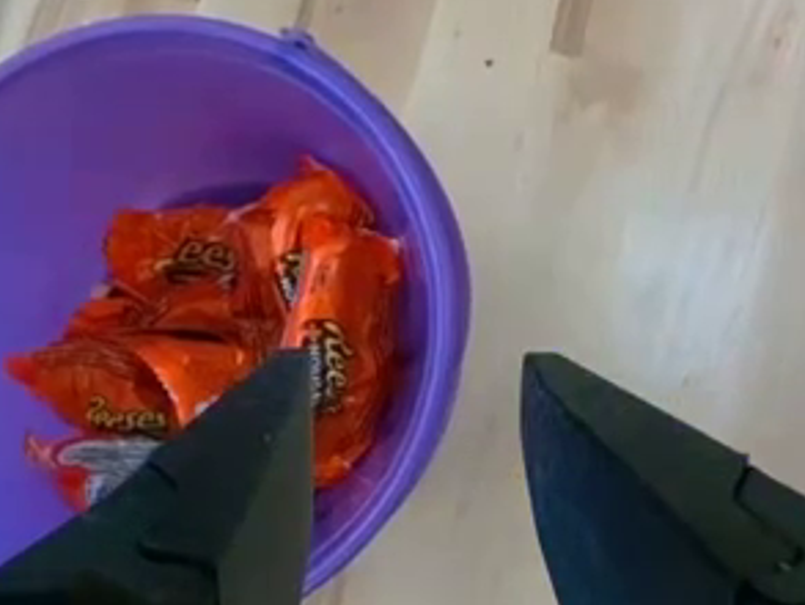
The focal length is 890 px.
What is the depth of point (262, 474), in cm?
7.2
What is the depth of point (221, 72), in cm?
23.3
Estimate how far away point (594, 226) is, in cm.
31.2
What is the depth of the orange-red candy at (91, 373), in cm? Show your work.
Real span ≈ 2.8 cm
Edge pixels: (88, 431), (94, 338)
Apparent span = √((94 − 88)² + (431 − 338)²) = 93 px
Distance = focal length × real span ÷ apparent span = 890 × 2.8 ÷ 93 = 26.8 cm
